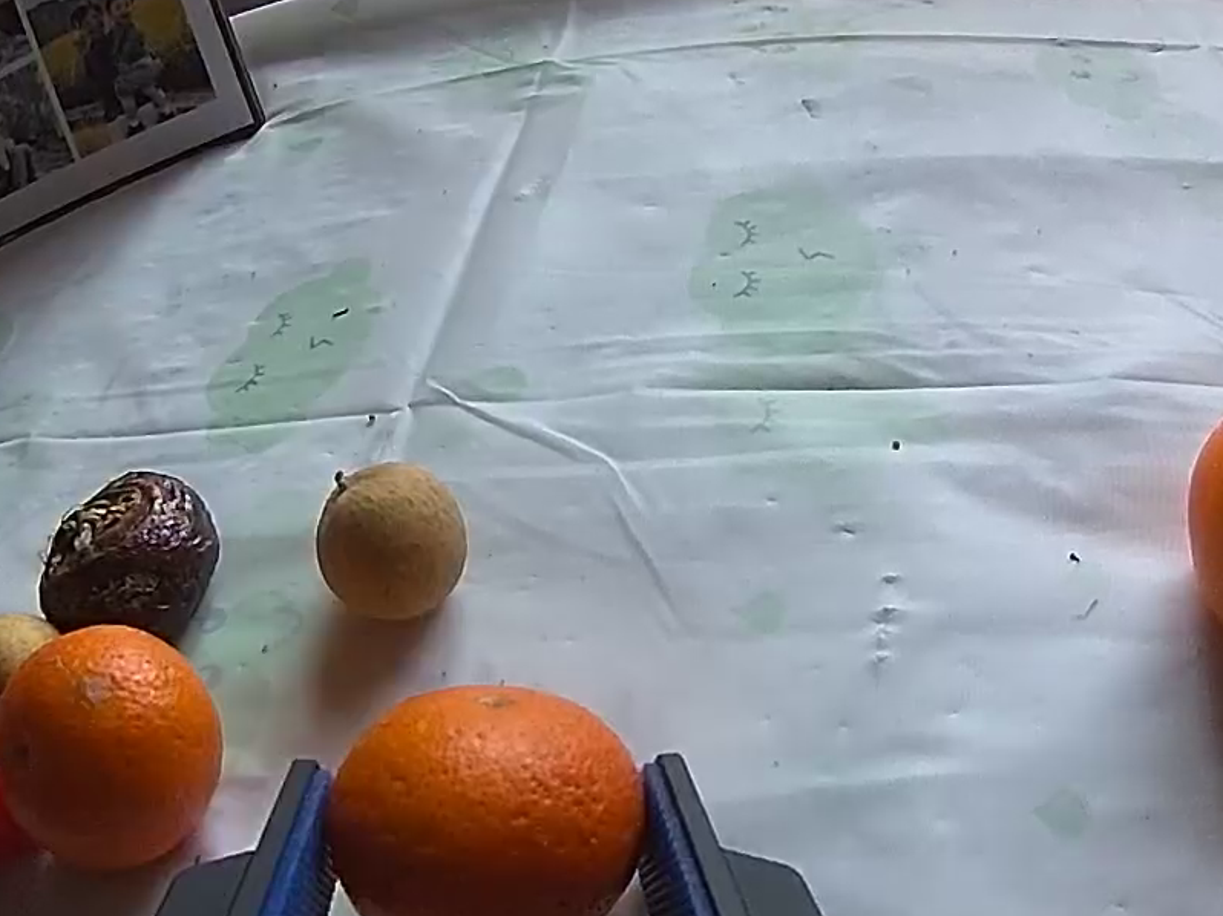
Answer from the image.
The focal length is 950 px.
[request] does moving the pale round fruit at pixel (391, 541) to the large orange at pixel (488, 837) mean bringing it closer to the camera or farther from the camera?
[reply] Closer.
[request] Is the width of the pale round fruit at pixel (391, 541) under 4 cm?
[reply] Yes.
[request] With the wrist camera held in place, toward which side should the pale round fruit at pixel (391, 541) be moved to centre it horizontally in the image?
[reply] Right.
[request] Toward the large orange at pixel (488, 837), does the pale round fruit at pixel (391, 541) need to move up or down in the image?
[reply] Down.
